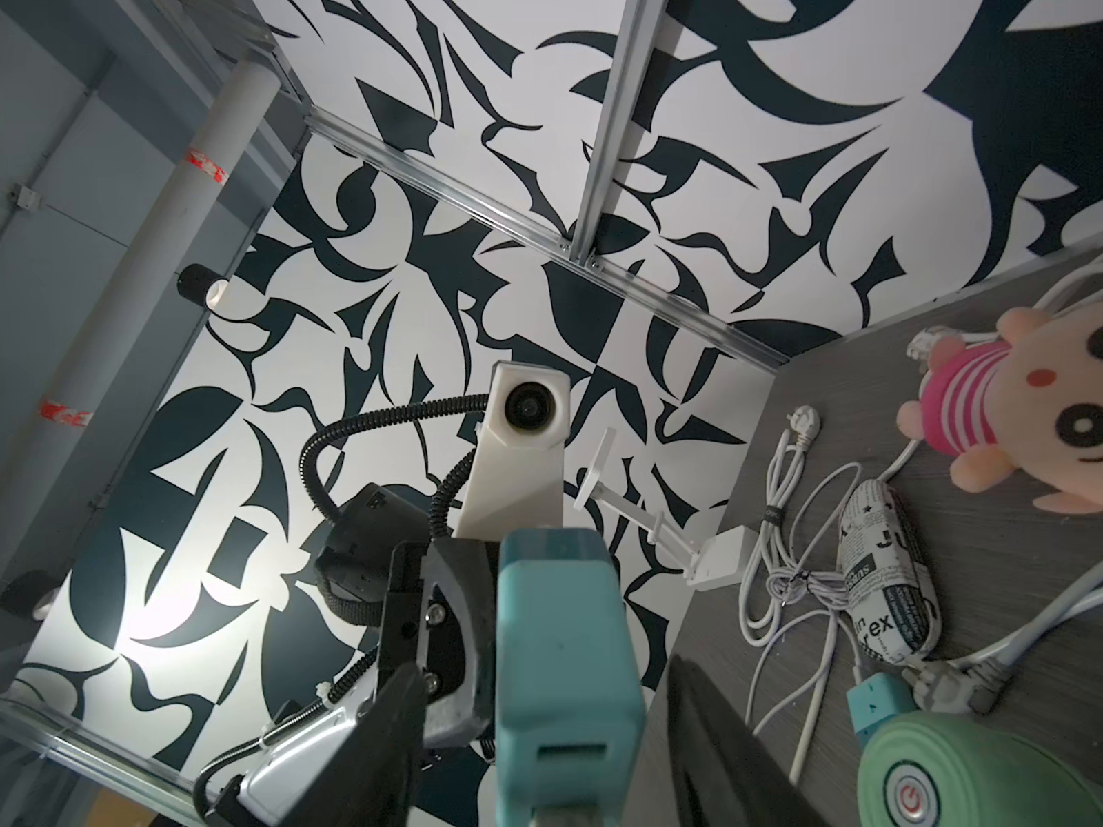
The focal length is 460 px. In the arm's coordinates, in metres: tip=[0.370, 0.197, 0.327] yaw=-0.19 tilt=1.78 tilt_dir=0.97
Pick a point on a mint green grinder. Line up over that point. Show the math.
Mint green grinder: at (943, 770)
Where the gripper would land: (556, 681)
Gap right in the picture ≈ -0.005 m (measured parallel to the ground, though from here the point appears right of the landing spot)
Gap up in the picture ≈ 0.111 m (measured parallel to the ground, though from here the point appears below the landing spot)
Picture right, in the arm's axes = (cos(yaw), sin(yaw)) = (cos(-0.19), sin(-0.19)) = (0.982, -0.189)
Picture up, in the arm's axes = (-sin(yaw), cos(yaw)) = (0.189, 0.982)
Move = gap right × picture right + gap up × picture up = -0.005 × (0.982, -0.189) + 0.111 × (0.189, 0.982) = (0.016, 0.110) m
Target = tip + move = (0.370, 0.197) + (0.016, 0.110) = (0.386, 0.307) m
Distance to move = √(0.016² + 0.110²) = 0.111 m
Lined up before moving (within 0.02 m)? 0.111 ≥ 0.02, so no
